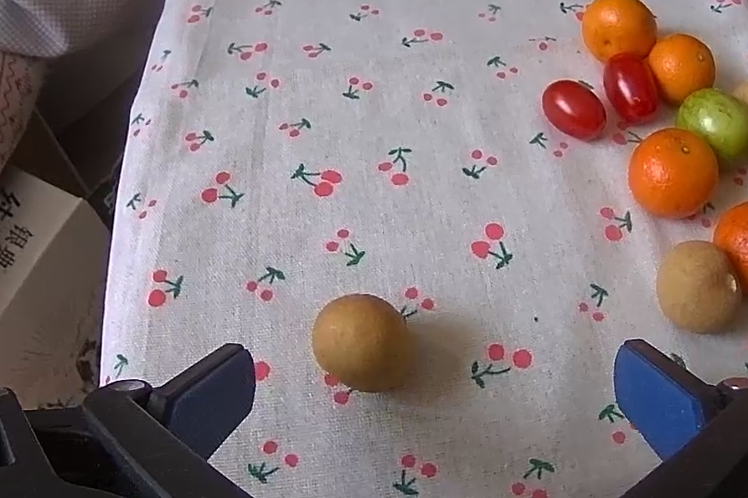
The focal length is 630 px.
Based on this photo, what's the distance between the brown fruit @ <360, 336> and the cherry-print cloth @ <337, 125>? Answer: It comes to 102 mm.
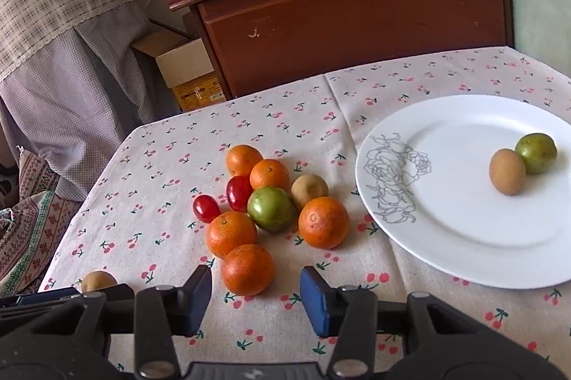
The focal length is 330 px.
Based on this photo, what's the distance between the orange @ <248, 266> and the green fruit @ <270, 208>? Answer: It comes to 46 mm.
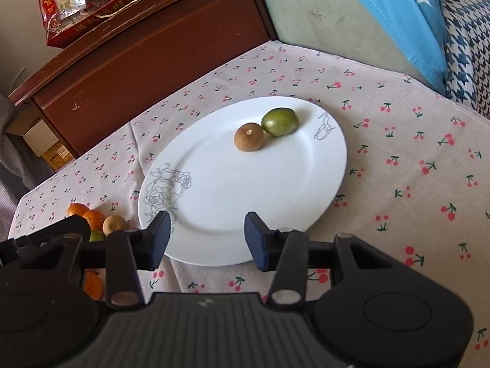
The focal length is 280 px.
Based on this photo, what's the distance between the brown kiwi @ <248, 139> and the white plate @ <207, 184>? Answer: It comes to 58 mm.
